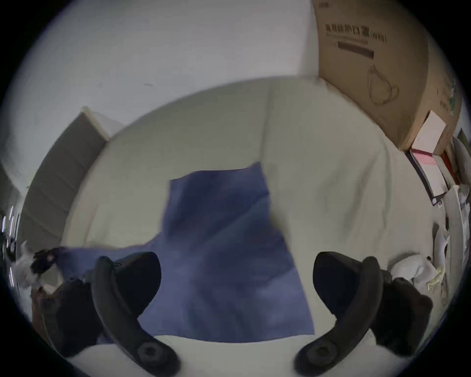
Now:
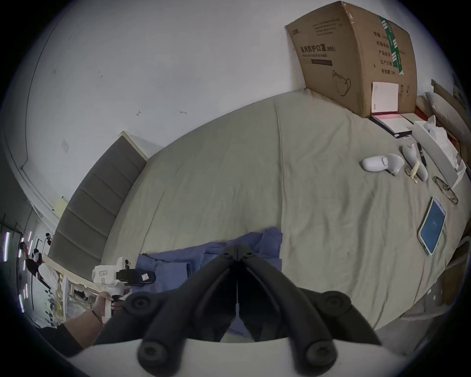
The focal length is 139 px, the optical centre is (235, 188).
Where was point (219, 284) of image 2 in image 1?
on the gripper
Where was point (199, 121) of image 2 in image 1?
[168, 97]
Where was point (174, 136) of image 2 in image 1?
[137, 113]
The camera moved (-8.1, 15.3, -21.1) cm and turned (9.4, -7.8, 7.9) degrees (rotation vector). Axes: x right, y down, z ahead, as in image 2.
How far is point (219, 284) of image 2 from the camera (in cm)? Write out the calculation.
Same point in image 1: it moves with the camera, so can't triangulate
Depth ≈ 6.5 cm
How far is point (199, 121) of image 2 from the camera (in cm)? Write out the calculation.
Same point in image 1: (168, 97)
Lens distortion: too large to triangulate
Depth ≈ 98.0 cm
